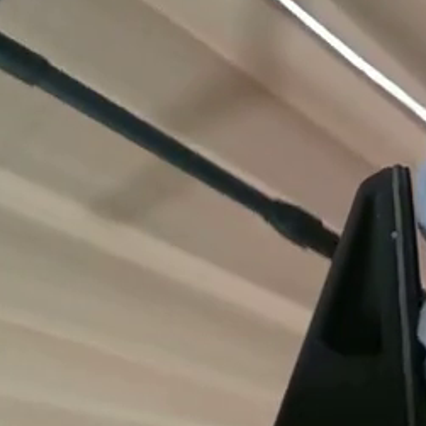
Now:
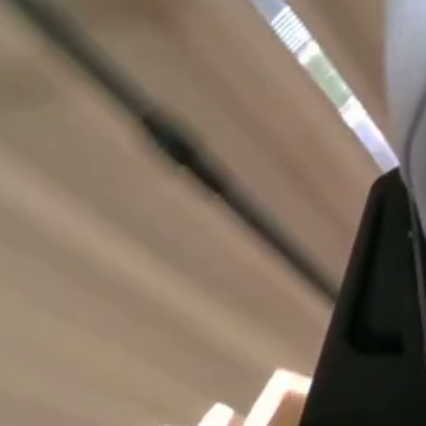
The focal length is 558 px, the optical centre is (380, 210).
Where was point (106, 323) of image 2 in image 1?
[264, 372]
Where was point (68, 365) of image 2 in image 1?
[240, 413]
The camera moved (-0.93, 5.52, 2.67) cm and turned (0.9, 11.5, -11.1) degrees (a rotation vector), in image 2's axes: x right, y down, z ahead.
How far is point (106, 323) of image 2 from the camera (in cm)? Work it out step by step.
Same point in image 1: (264, 372)
Lens distortion: small
Corrected for the turn = (264, 372) rotated by (-0.9, -11.5, 11.1) degrees = (107, 355)
Parallax in y = 355 - 323 = 32 px
Pixels from centre = 355 - 210 = 145 px
Depth = (focal length × move down - pixels from centre × move ahead) / parallax = (558 × 5.52 - 145 × 2.67) / 32 = (3080.16 - 387.15) / 32 = 2693.01 / 32 = 84.2 cm
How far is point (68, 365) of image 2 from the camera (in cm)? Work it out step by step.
Same point in image 1: (240, 413)
Lens distortion: small
Corrected for the turn = (240, 413) rotated by (-0.9, -11.5, 11.1) degrees = (70, 395)
Parallax in y = 395 - 365 = 30 px
Pixels from centre = 395 - 210 = 185 px
Depth = (focal length × move down - pixels from centre × move ahead) / parallax = (558 × 5.52 - 185 × 2.67) / 30 = (3080.16 - 493.95) / 30 = 2586.21 / 30 = 86.2 cm
